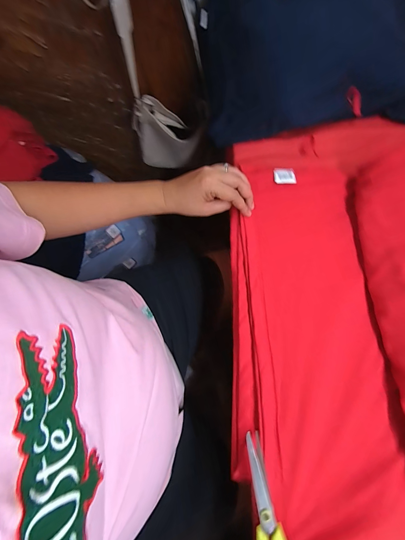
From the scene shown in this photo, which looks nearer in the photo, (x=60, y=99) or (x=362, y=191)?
(x=362, y=191)

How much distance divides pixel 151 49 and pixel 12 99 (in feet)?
1.275

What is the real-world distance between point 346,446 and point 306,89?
1.780ft

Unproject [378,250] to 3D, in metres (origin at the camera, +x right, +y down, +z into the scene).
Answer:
(0.258, -0.030, 0.332)

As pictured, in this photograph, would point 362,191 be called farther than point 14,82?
No

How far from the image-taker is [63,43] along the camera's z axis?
545 mm

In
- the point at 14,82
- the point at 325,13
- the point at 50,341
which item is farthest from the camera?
the point at 14,82

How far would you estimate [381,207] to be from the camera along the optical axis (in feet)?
1.078

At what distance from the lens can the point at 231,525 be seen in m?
0.829

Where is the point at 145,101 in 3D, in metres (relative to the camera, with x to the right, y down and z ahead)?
(-0.142, -0.439, 0.611)

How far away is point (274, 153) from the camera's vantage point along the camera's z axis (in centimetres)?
43.1

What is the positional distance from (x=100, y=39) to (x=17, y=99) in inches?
11.50

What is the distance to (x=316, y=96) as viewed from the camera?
1.267 feet

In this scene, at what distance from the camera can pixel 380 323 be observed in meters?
0.329

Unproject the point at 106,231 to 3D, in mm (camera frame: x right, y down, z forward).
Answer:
(-298, -134, 827)

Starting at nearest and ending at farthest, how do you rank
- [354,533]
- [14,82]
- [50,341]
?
1. [50,341]
2. [354,533]
3. [14,82]

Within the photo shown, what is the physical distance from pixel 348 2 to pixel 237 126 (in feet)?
0.883

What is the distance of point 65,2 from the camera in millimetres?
468

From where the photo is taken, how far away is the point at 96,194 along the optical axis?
387mm

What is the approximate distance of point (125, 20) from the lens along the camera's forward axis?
0.478 m

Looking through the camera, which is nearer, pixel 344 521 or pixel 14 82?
pixel 344 521

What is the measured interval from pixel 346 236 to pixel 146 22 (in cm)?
62.0

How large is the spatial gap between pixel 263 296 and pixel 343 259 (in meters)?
0.143
